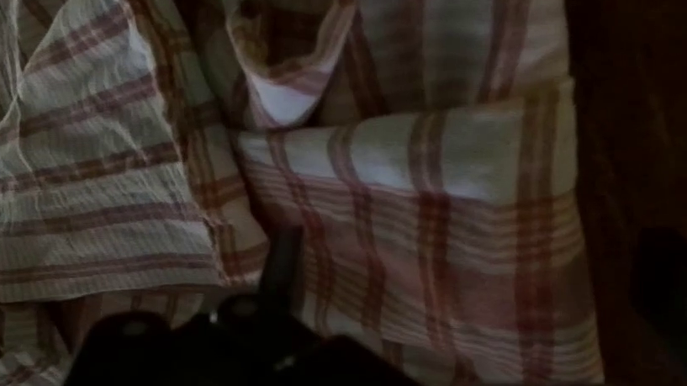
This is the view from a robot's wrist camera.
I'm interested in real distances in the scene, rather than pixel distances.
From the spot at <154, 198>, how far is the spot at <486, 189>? My estimate is 16.3 cm.
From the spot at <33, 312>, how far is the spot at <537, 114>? My estimate is 36.3 cm.
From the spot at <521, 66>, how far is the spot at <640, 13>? My estimate is 3.9 cm.
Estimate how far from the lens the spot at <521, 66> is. Its depth is about 14.4 cm.
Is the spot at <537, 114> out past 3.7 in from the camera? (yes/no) yes
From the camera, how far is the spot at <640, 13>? Roughly 15.5 cm from the viewpoint.
